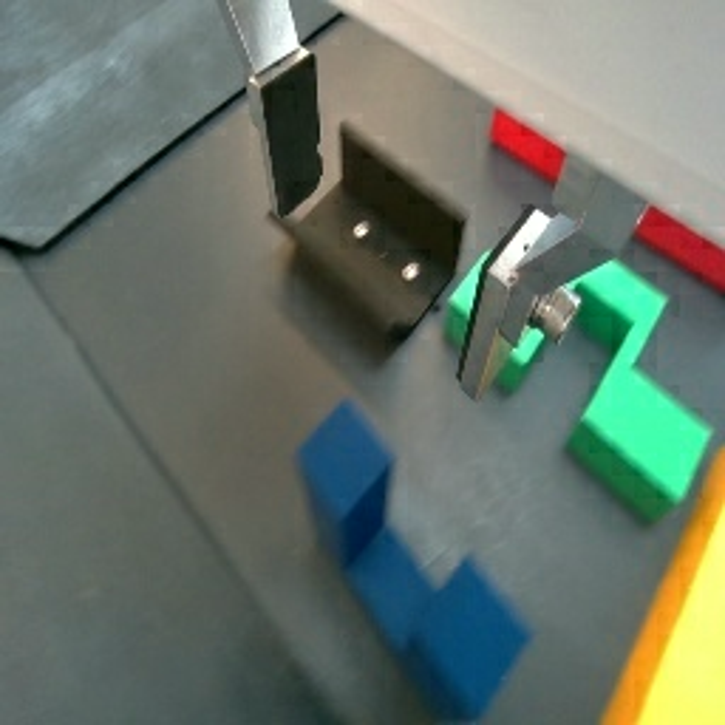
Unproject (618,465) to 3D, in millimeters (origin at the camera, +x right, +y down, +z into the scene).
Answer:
(160, 47, 265)

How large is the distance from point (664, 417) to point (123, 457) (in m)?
0.331

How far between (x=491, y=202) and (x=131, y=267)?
0.305 metres

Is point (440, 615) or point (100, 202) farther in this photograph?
point (100, 202)

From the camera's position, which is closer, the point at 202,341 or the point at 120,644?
the point at 120,644

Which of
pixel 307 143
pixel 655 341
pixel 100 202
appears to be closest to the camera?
pixel 307 143

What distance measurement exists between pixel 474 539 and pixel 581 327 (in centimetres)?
15.1

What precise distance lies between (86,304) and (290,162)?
0.872 feet

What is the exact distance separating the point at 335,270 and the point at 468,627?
20.2cm

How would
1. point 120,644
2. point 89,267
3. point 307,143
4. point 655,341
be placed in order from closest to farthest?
point 307,143 → point 120,644 → point 655,341 → point 89,267

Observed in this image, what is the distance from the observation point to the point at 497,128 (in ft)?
1.307

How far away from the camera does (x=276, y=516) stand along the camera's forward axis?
0.276 metres

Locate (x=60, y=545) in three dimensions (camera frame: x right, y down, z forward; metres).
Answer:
(-0.144, 0.067, 0.214)

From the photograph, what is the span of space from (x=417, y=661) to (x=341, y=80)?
415 millimetres

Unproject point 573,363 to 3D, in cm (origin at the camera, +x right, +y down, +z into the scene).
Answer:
(15.7, 0.1, 31.5)

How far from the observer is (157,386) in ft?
1.034

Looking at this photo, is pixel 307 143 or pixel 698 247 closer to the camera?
pixel 307 143

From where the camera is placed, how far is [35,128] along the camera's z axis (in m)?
0.360

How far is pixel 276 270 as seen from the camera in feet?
1.165

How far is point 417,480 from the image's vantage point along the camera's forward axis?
28.4 centimetres

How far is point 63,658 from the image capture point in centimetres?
18.3

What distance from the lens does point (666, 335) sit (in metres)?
0.323

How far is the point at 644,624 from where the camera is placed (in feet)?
0.810
